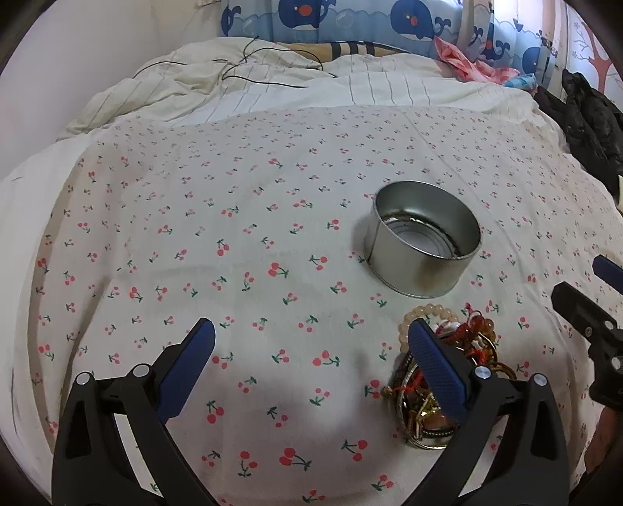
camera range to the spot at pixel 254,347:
16.6cm
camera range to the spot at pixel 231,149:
32.9cm
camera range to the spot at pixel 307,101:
47.1cm
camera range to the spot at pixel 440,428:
10.4cm
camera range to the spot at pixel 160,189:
27.6cm
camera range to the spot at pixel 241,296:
19.5cm
